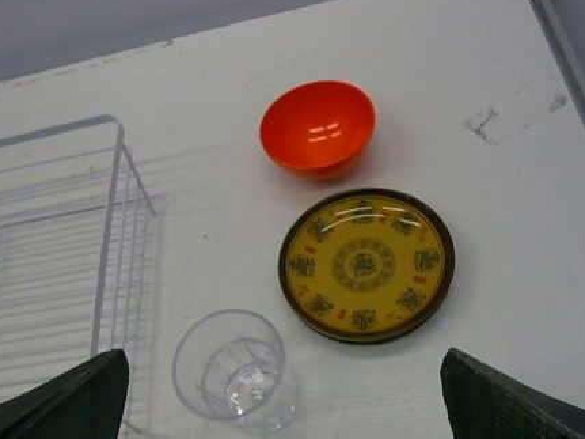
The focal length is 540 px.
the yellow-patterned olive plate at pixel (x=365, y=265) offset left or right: 7.2 cm right.
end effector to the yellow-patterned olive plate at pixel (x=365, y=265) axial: 23.4 cm.
